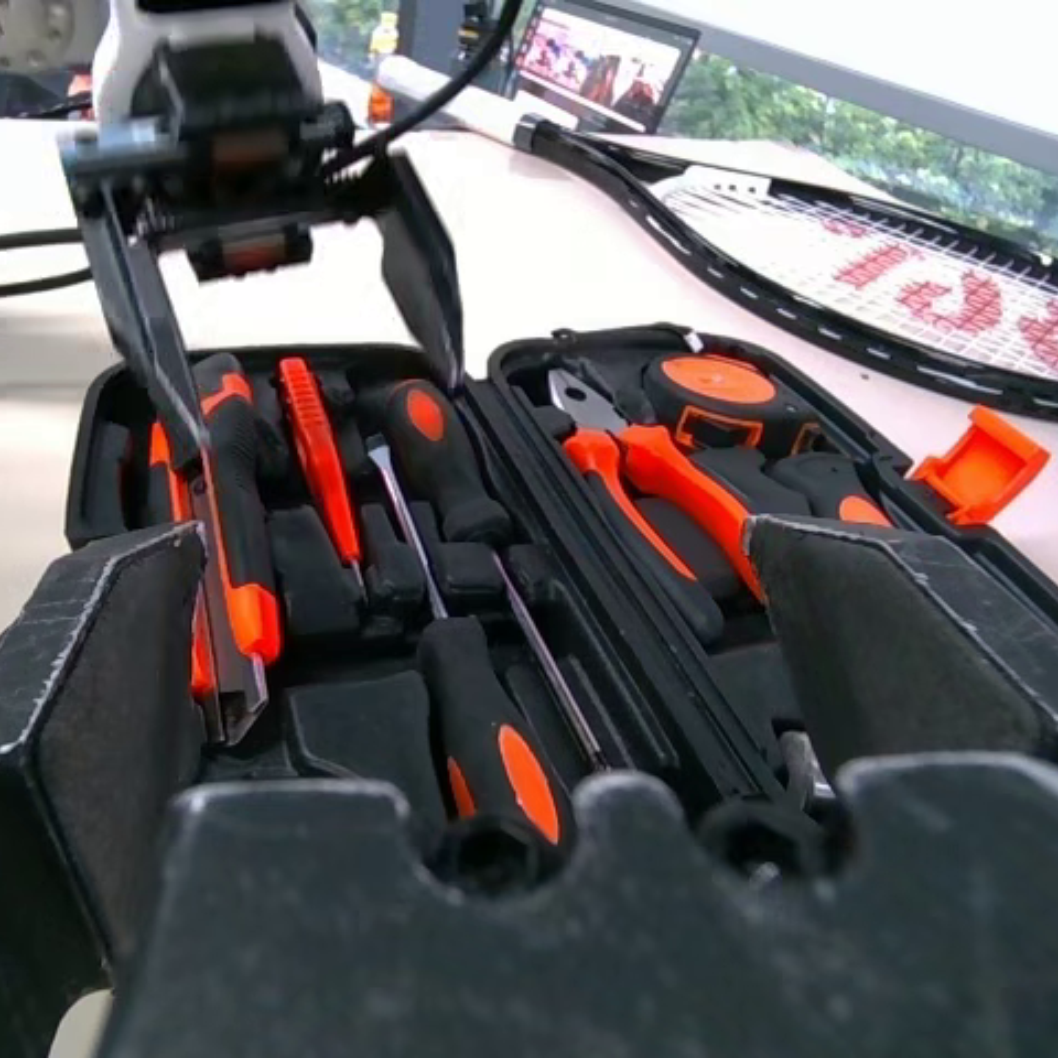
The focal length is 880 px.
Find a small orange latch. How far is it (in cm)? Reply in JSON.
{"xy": [995, 457], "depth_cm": 30.3}
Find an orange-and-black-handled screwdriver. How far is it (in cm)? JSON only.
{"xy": [314, 439], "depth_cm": 29.1}
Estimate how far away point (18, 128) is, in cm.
59.9
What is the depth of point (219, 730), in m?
0.204
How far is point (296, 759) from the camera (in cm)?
20.2
